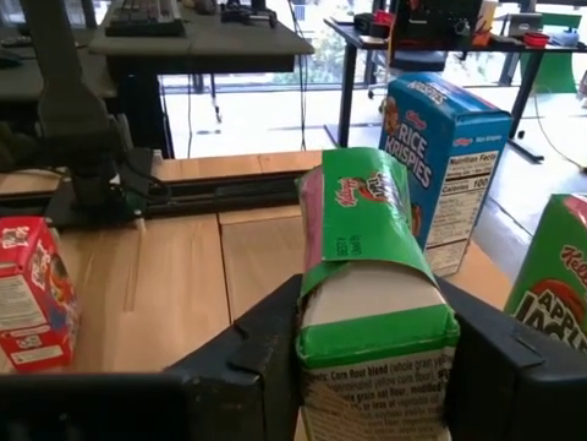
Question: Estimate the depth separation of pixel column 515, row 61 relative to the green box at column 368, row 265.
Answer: around 3.37 m

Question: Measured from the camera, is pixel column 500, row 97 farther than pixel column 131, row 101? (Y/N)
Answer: Y

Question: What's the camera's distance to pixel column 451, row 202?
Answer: around 0.23 m

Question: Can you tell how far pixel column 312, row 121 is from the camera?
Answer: around 3.14 m

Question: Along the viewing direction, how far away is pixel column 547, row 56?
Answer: around 3.32 m

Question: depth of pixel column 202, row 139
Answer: around 2.83 m

